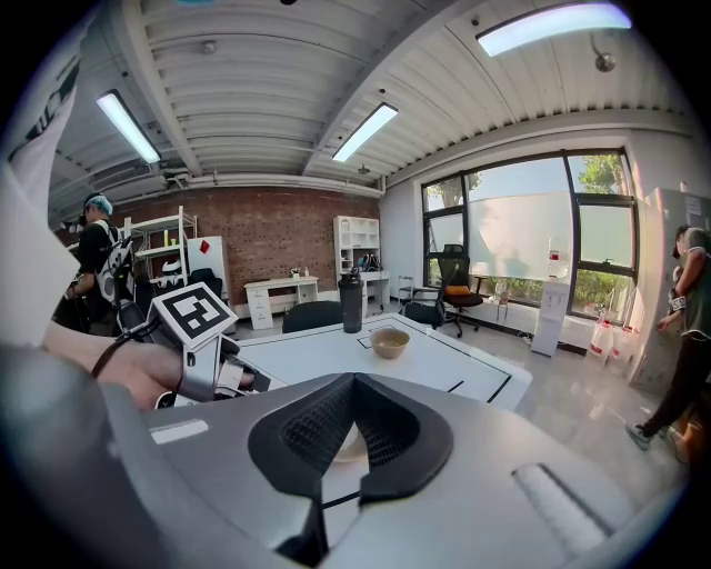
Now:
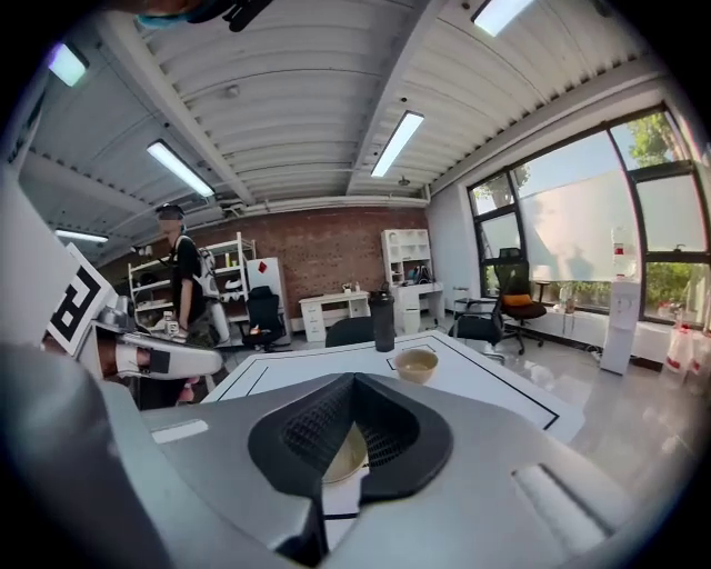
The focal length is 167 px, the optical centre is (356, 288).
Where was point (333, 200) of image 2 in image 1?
[288, 179]
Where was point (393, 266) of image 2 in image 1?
[343, 252]
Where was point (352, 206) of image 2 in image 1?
[307, 187]
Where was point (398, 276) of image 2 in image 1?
[347, 262]
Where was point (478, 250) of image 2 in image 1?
[424, 244]
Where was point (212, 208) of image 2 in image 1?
[155, 177]
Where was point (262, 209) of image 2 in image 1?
[209, 181]
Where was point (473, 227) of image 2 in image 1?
[422, 222]
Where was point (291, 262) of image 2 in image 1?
[236, 243]
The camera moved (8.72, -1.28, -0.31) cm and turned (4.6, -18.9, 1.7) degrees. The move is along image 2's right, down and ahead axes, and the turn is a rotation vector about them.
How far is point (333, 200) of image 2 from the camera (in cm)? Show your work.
In image 1: (288, 179)
Lens distortion: too large to triangulate
Estimated depth: about 290.0 cm
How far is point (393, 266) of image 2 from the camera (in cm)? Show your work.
In image 1: (343, 252)
Lens distortion: small
Without the rotation = (343, 252) rotated by (-4.6, 18.9, -1.7) degrees = (398, 265)
Disparity in x = 398 - 393 = 5 px, too small to triangulate
Estimated depth: about 345.3 cm
